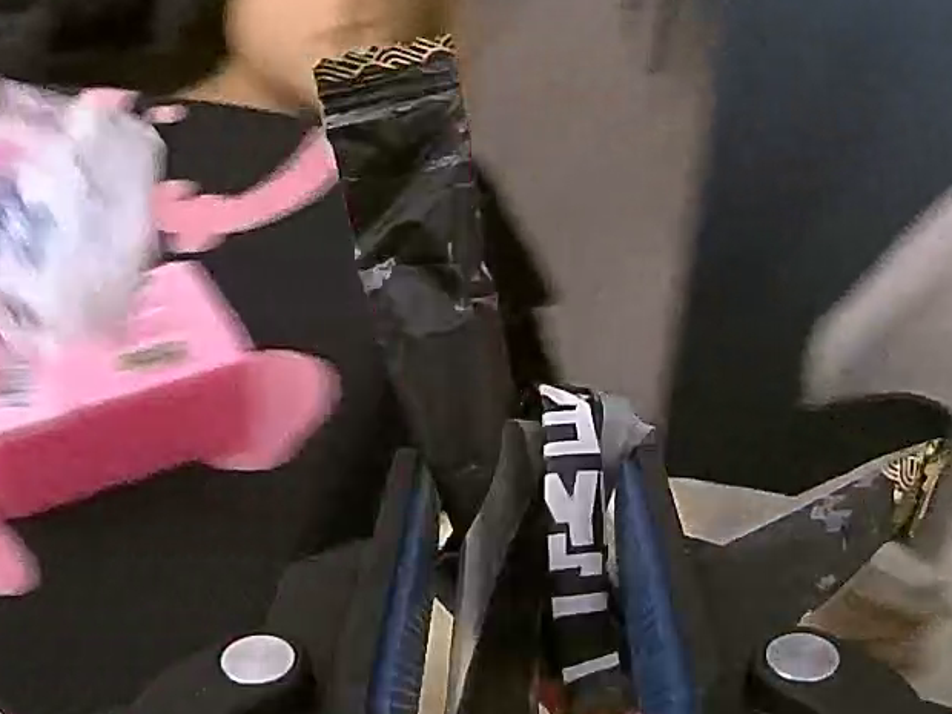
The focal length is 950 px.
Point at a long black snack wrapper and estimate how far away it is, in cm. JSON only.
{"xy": [396, 122], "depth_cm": 11.1}
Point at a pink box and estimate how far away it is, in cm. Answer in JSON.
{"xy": [80, 419], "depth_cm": 30.7}
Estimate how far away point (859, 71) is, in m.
0.413
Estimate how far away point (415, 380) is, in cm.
11.4
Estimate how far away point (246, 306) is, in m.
0.437
